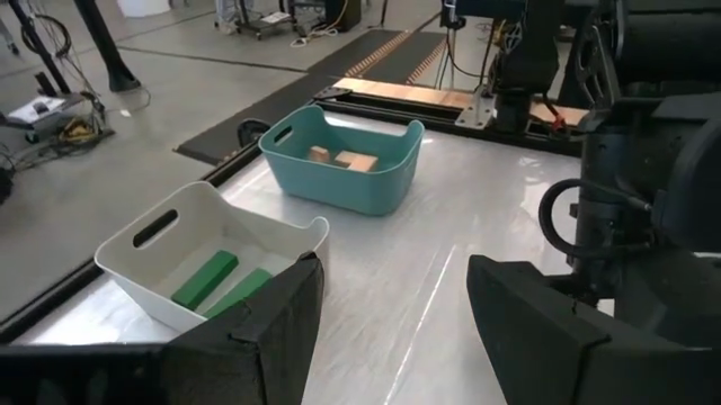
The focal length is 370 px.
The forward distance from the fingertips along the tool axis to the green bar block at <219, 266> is 27.7 cm.
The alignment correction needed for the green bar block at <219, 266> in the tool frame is 18.0 cm to the left and 15.5 cm down.
